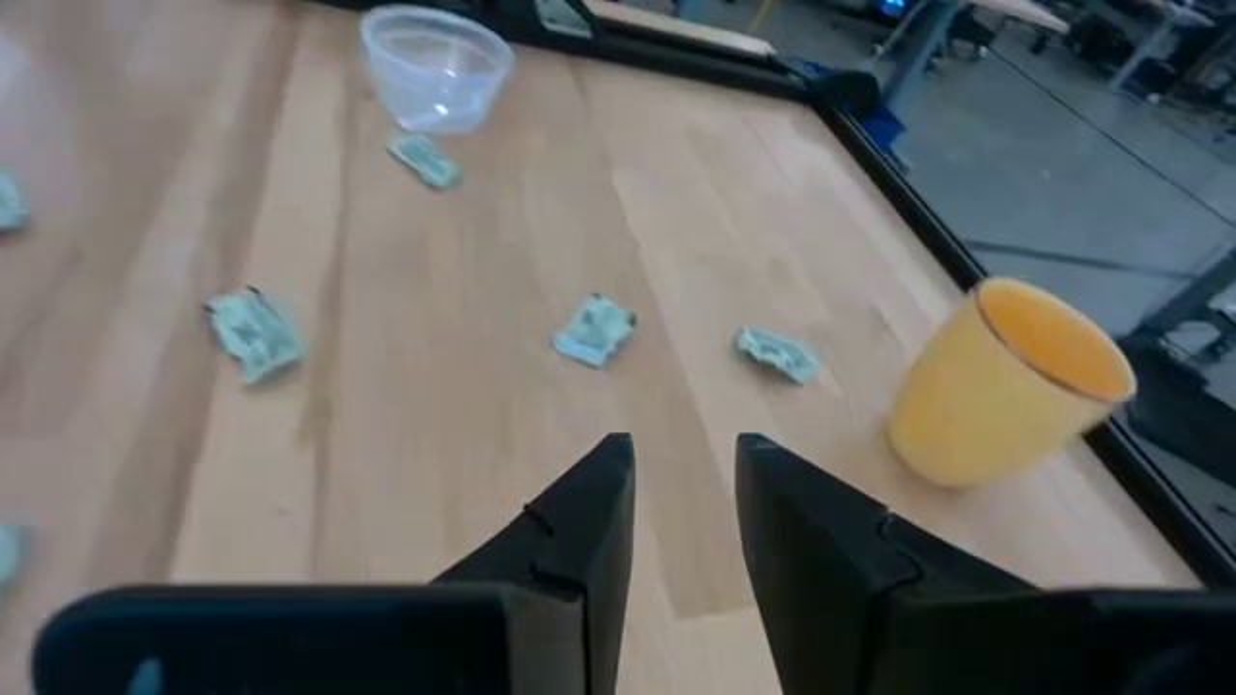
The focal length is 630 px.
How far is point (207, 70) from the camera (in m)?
0.431
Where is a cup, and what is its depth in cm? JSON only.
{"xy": [1018, 377], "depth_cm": 29.4}
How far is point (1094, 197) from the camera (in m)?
3.557
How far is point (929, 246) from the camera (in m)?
0.575
